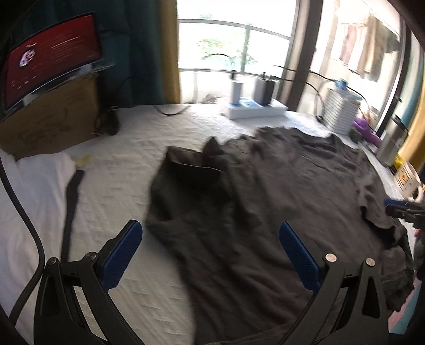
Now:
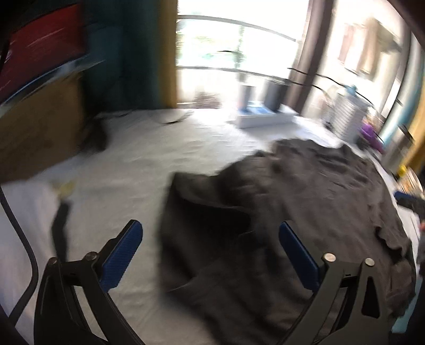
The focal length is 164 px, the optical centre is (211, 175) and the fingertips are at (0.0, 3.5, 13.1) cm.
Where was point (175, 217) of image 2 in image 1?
[165, 177]
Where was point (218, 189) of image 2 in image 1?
[202, 160]
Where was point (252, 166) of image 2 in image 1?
[233, 145]
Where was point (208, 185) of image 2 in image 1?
[195, 157]
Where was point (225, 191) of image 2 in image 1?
[207, 161]
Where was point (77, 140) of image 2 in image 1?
[93, 127]
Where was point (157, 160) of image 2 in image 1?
[157, 141]
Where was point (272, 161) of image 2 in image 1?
[252, 142]
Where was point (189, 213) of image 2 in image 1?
[175, 173]
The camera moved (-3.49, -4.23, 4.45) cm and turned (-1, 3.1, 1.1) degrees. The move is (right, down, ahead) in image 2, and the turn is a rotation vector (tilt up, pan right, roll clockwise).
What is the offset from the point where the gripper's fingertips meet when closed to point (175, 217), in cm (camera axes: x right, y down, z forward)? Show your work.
In image 1: (165, 177)
Lens distortion: small
Corrected for the turn = (165, 177) rotated by (1, -3.1, -1.1) degrees = (155, 175)
Parallax in y = 175 - 217 = -42 px
Pixels from centre = 175 - 175 = 0 px
Depth = (focal length * move down - pixels from centre * move ahead) / parallax = (164 * (-4.23) - 0 * 4.45) / (-42) = (-693.72 - 0) / (-42) = -693.72 / (-42) = 16.5 cm
Right of the camera ≈ -3.7 cm
Down from the camera ≈ 4.4 cm
Offset = (right, down, depth) - fingertips = (-3.7, 4.4, 16.5) - (0.0, 3.5, 13.1) = (-3.7, 0.9, 3.4) cm
Between the fingers? no
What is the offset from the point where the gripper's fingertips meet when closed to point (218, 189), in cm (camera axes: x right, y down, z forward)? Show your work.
In image 1: (202, 160)
Lens distortion: small
Corrected for the turn = (202, 160) rotated by (1, -3.1, -1.1) degrees = (193, 157)
Parallax in y = 157 - 189 = -32 px
Pixels from centre = 157 - 175 = -18 px
Depth = (focal length * move down - pixels from centre * move ahead) / parallax = (164 * (-4.23) - (-18) * 4.45) / (-32) = (-693.72 - (-80.1)) / (-32) = -613.62 / (-32) = 19.2 cm
Right of the camera = (x - centre x) * depth / focal length = (218 - 211) * 19.2 / 164 = 0.8 cm
Down from the camera = (y - centre y) * depth / focal length = (189 - 175) * 19.2 / 164 = 1.6 cm
Offset = (right, down, depth) - fingertips = (0.8, 1.6, 19.2) - (0.0, 3.5, 13.1) = (0.8, -1.9, 6.1) cm
Between the fingers? no
